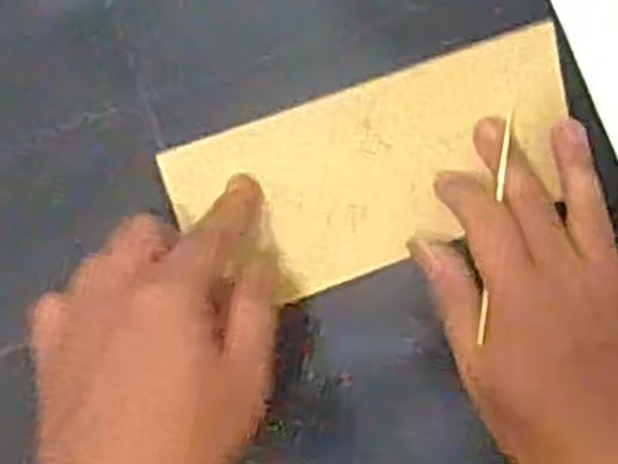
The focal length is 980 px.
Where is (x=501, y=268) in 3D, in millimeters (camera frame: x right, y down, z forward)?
(85, 16, 429)

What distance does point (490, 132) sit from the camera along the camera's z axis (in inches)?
18.07

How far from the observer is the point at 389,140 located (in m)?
0.469

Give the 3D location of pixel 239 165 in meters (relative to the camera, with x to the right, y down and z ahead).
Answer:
(-0.031, -0.032, 0.469)

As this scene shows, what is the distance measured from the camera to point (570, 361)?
0.415 meters

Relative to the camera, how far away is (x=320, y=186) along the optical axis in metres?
0.472

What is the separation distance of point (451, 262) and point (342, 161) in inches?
2.89

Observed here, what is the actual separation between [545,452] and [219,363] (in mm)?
142

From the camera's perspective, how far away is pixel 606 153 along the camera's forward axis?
18.52 inches

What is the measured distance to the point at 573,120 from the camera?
18.02 inches

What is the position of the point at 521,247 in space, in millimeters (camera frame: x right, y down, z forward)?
(93, 7, 428)

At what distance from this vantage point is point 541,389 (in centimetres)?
41.9

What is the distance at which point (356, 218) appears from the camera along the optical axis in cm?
47.2

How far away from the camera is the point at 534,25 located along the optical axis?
463mm

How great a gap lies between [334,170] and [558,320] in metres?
0.128
